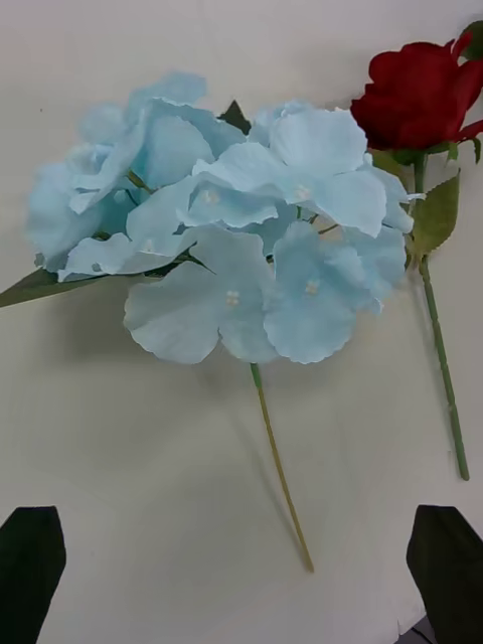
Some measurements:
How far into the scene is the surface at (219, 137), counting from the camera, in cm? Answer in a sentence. The distance between the lens and the surface at (219, 137) is 16.2 cm.
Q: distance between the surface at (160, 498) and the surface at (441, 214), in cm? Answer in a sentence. Going straight from the surface at (160, 498) to the surface at (441, 214) covers 25.4 cm.
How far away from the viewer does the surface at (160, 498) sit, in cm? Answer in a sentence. The surface at (160, 498) is at a depth of 22.3 cm.
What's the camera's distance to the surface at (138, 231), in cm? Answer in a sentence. From where the picture was taken, the surface at (138, 231) is about 13.5 cm away.
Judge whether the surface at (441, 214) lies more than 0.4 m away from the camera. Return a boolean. False
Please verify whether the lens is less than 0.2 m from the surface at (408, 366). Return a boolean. False
